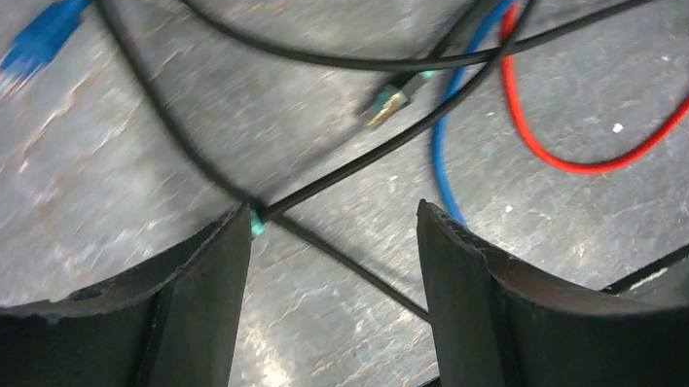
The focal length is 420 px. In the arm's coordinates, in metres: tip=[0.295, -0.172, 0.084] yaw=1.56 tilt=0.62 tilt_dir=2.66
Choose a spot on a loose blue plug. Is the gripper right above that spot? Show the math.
Loose blue plug: pixel (33, 40)
Where the gripper would land: (289, 148)
Gap right in the image: about -0.099 m
Gap up in the image: about 0.057 m
Image right, in the arm's axes = (cos(yaw), sin(yaw)) = (cos(1.56), sin(1.56)) = (0.011, 1.000)
Image up, in the arm's axes = (-sin(yaw), cos(yaw)) = (-1.000, 0.011)
Move = gap right * image right + gap up * image up = -0.099 * (0.011, 1.000) + 0.057 * (-1.000, 0.011) = (-0.058, -0.098) m
Target = tip + move = (0.295, -0.172) + (-0.058, -0.098) = (0.237, -0.270) m
Distance to move = sqrt((-0.058)^2 + (-0.098)^2) = 0.114 m
Lined up (within 0.02 m)? 0.114 >= 0.02, so no
